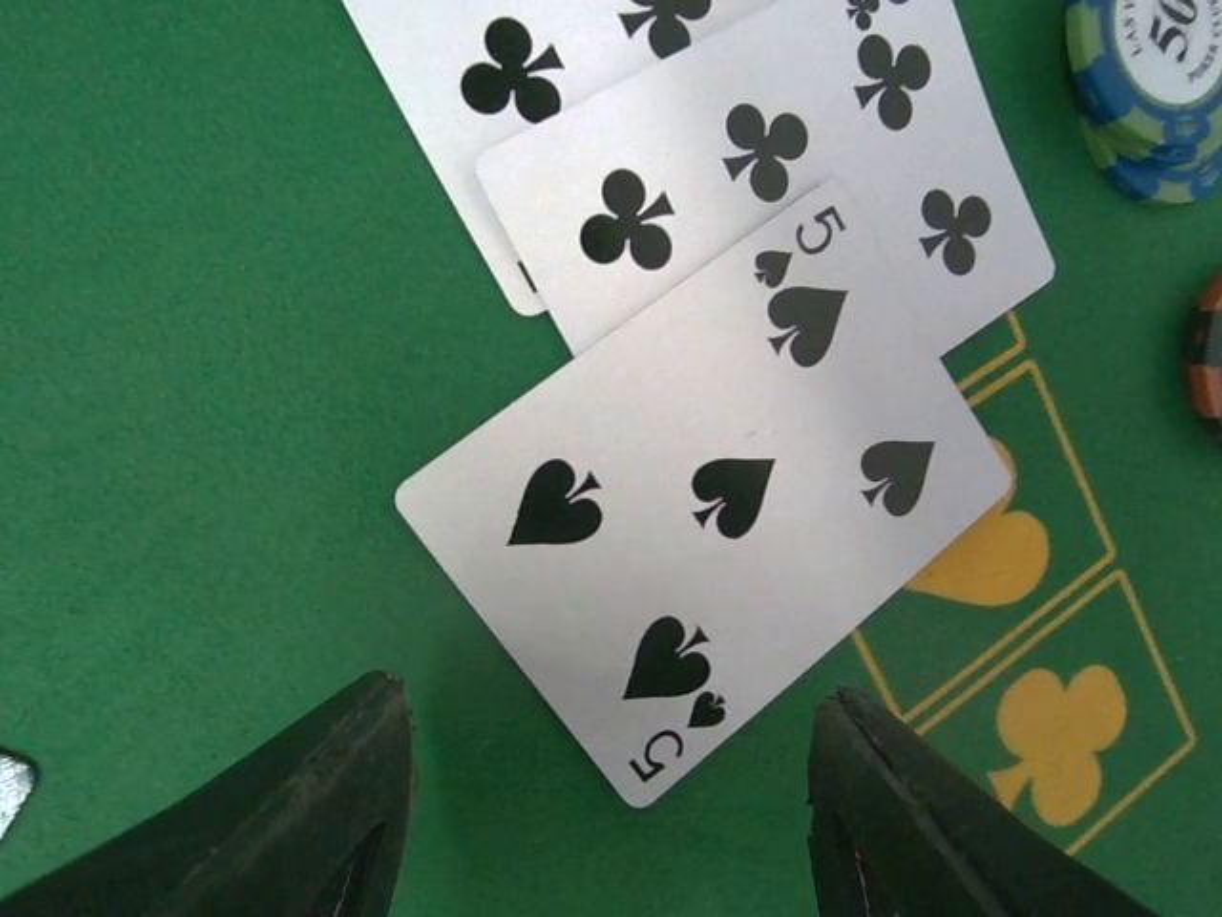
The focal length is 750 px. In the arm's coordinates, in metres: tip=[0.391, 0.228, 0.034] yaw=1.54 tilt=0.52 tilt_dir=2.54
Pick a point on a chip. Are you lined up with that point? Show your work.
Chip: pixel (1142, 56)
Going straight down, the gripper lands at: (586, 681)
Error right in the picture ≈ 0.092 m
Error up in the picture ≈ 0.100 m
Picture right, in the arm's axes = (cos(yaw), sin(yaw)) = (cos(1.54), sin(1.54)) = (0.031, 1.000)
Picture up, in the arm's axes = (-sin(yaw), cos(yaw)) = (-1.000, 0.031)
Move = error right × picture right + error up × picture up = 0.092 × (0.031, 1.000) + 0.100 × (-1.000, 0.031) = (-0.097, 0.095) m
New position = tip + move = (0.391, 0.228) + (-0.097, 0.095) = (0.294, 0.323) m
Distance to move = √((-0.097)² + 0.095²) = 0.136 m
Lined up (within 0.02 m)? 0.136 ≥ 0.02, so no
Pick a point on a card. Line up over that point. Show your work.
Card: pixel (680, 520)
Going straight down, the gripper lands at: (586, 681)
Error right in the picture ≈ 0.014 m
Error up in the picture ≈ 0.023 m
Picture right, in the arm's axes = (cos(yaw), sin(yaw)) = (cos(1.54), sin(1.54)) = (0.031, 1.000)
Picture up, in the arm's axes = (-sin(yaw), cos(yaw)) = (-1.000, 0.031)
Move = error right × picture right + error up × picture up = 0.014 × (0.031, 1.000) + 0.023 × (-1.000, 0.031) = (-0.023, 0.015) m
New position = tip + move = (0.391, 0.228) + (-0.023, 0.015) = (0.368, 0.243) m
Distance to move = √((-0.023)² + 0.015²) = 0.027 m
Lined up before moving (within 0.02 m)? 0.027 ≥ 0.02, so no
